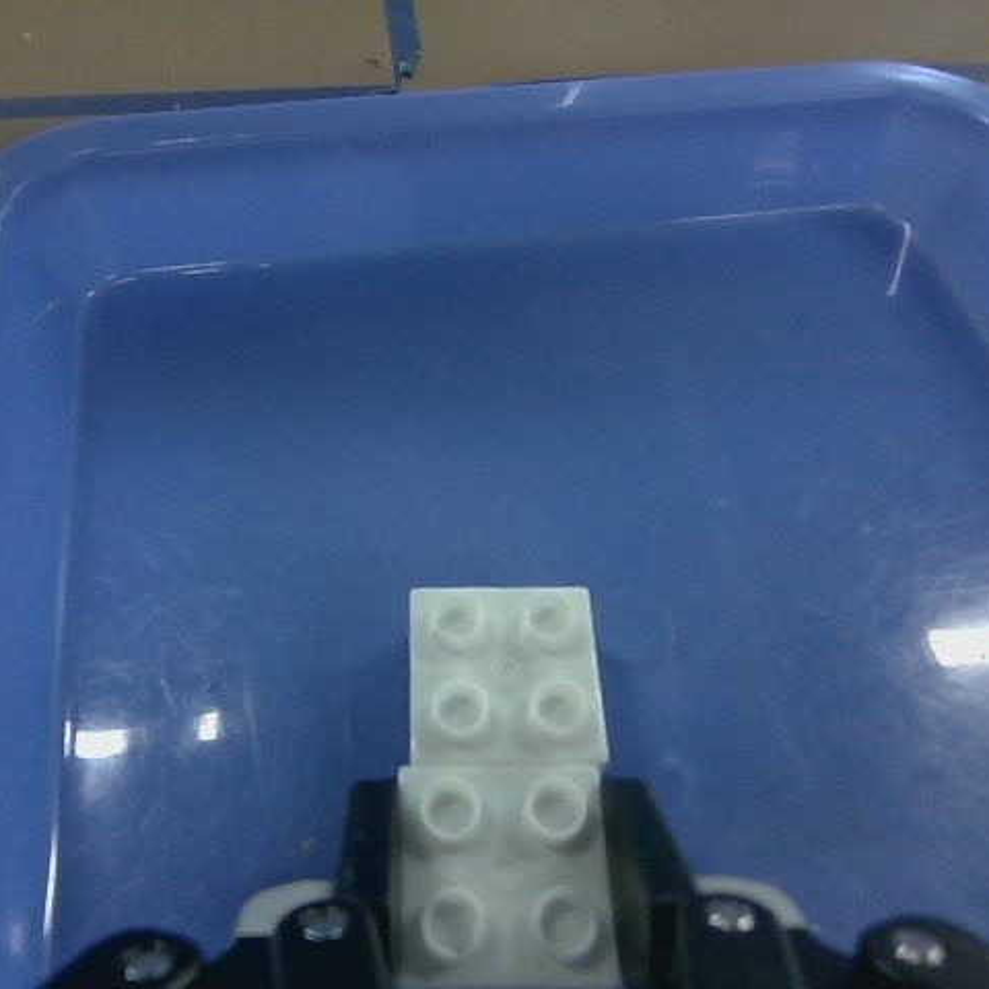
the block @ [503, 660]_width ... 3.2 cm
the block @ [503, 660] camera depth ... 16.2 cm
